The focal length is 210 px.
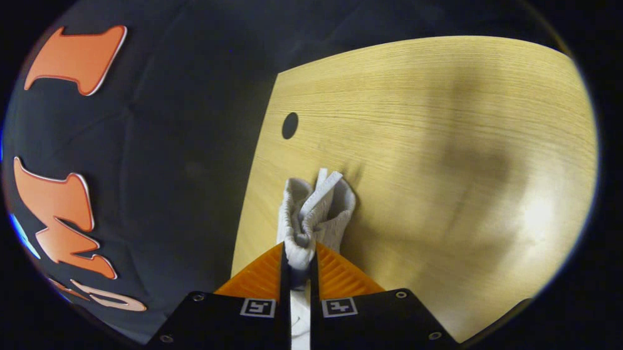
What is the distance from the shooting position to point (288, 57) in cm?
47.9

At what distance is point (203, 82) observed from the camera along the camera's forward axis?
39.2cm

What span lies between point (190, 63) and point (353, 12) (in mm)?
520

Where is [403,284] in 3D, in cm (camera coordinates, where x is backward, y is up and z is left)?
(-14.1, -11.3, -8.5)

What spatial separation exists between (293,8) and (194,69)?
13.50 inches

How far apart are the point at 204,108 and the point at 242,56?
0.188 meters

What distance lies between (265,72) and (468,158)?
53.2 cm

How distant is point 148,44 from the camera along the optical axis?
0.846 feet

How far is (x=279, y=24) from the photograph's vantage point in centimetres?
40.4

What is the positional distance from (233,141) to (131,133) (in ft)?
0.924

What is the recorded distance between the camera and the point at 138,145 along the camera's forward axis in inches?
13.69

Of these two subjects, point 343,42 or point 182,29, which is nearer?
point 182,29

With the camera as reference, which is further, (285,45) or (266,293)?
(285,45)

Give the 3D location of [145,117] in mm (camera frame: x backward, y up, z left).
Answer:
(-338, 149, 398)

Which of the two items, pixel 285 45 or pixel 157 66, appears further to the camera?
pixel 285 45

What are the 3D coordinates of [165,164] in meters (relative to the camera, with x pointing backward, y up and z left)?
(-0.405, 0.023, 0.363)

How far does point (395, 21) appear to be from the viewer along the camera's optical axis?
1.259 ft

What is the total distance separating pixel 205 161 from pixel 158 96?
9.15 inches

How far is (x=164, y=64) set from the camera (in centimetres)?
31.3

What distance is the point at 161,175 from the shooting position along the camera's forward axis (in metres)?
0.404

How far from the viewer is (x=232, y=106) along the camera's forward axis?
46.7cm

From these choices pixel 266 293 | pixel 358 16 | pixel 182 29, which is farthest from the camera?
pixel 358 16

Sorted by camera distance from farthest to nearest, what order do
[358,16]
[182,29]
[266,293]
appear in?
[358,16] > [182,29] > [266,293]
